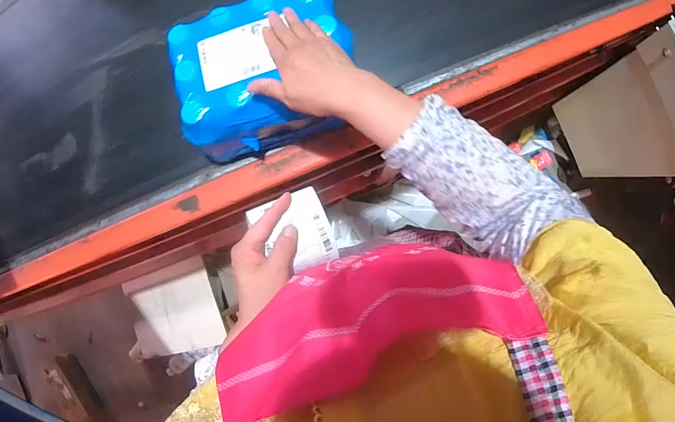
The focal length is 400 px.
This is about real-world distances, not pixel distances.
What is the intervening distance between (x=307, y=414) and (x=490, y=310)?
5.20 inches

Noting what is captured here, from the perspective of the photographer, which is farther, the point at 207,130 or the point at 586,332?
the point at 207,130

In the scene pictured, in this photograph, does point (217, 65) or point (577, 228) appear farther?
point (217, 65)

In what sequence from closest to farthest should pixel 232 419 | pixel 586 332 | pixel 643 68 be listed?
1. pixel 586 332
2. pixel 232 419
3. pixel 643 68

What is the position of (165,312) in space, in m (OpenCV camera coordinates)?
(-0.607, 0.382, 1.307)

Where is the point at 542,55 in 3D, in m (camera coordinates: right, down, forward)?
(0.377, -0.268, 0.611)

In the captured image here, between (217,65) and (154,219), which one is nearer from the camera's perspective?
(217,65)

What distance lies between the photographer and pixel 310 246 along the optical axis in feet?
1.419

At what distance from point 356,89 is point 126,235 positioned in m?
0.472

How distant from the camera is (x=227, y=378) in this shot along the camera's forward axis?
0.280m

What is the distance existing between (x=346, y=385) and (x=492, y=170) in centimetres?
22.3

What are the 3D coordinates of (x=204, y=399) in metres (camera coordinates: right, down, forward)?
(-0.102, 0.153, 0.279)

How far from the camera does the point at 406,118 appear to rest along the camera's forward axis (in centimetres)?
37.9

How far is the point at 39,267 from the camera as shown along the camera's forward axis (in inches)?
24.85

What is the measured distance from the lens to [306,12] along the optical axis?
45.6 cm

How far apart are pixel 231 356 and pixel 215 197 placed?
1.152ft

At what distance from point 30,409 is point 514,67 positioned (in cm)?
101.6

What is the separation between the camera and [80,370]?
1.443 meters

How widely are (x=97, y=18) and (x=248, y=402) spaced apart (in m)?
0.806

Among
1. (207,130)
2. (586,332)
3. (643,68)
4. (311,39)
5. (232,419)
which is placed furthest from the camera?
(643,68)

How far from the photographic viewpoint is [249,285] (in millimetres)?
382

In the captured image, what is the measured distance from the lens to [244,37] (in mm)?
464

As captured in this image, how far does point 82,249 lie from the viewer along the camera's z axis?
622 millimetres
